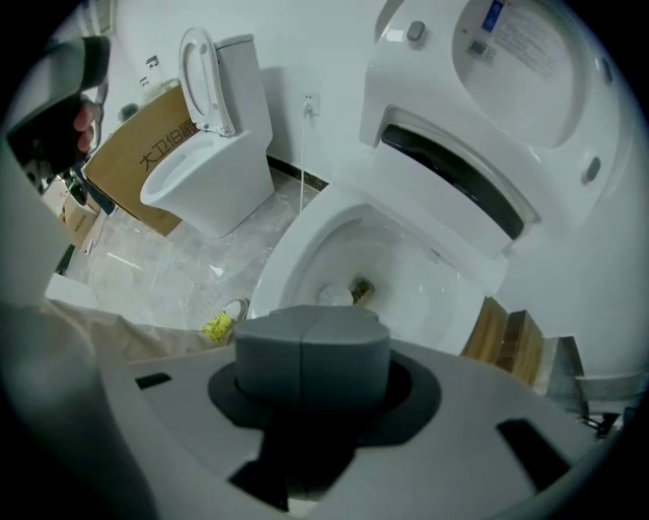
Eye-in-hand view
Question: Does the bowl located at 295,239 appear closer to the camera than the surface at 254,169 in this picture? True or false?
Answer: true

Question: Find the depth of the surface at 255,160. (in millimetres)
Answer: ~574 millimeters

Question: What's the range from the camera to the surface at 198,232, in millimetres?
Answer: ~757 millimeters

